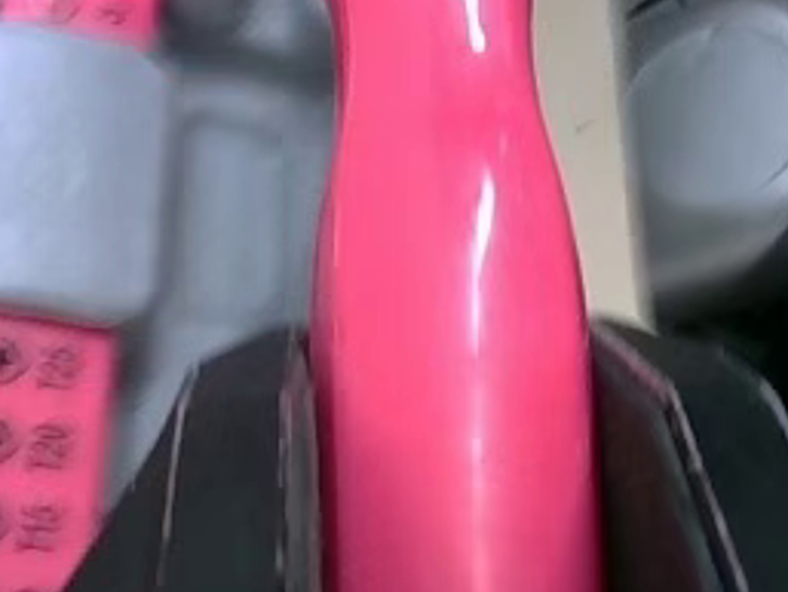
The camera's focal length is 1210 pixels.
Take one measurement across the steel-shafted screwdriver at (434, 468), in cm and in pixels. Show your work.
Real size ≈ 1.8 cm
Opposite edges: (320, 472), (596, 464)
Size in the image = sqrt((596 - 320)^2 + (472 - 464)^2) = 276 px
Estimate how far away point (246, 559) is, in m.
0.07
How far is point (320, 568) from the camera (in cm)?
7.8
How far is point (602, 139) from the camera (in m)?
0.15
